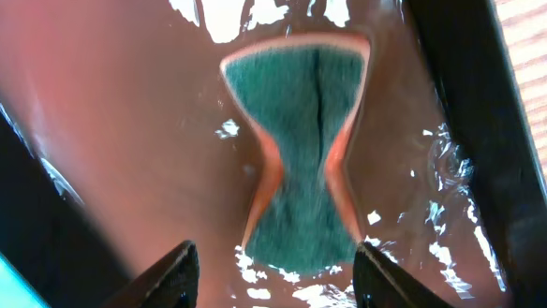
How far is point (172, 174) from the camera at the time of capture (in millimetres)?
144

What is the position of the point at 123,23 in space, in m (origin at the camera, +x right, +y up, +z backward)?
(-0.062, 0.053, -0.122)

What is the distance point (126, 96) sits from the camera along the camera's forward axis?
0.133m

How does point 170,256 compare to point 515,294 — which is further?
point 515,294

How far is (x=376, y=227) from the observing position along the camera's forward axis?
0.145 m

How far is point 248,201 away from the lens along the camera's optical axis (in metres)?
0.145

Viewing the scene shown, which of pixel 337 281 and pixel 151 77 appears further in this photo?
pixel 337 281

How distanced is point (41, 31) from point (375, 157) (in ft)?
0.498

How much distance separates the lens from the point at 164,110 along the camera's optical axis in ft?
0.439

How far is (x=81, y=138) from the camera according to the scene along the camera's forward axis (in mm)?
141

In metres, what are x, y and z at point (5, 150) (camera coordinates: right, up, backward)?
(-0.122, 0.002, -0.137)

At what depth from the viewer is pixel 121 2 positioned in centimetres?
11.9

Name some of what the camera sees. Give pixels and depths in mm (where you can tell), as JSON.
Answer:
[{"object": "green-and-orange sponge", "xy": [305, 148]}, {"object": "dark tray", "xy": [119, 102], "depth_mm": 134}]

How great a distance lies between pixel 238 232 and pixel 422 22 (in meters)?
0.122

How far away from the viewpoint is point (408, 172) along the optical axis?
0.135m

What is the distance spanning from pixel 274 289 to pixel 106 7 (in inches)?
6.05

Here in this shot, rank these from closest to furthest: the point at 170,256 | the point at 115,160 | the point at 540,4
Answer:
the point at 170,256, the point at 540,4, the point at 115,160

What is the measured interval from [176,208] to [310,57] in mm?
95
